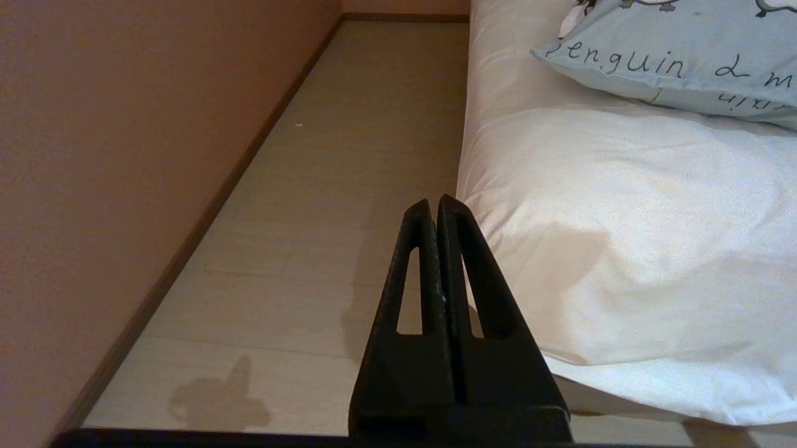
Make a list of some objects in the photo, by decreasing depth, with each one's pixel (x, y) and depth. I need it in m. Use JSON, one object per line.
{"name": "white bed", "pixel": [649, 254], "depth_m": 0.397}
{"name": "light blue pillow", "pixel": [738, 58], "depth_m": 0.384}

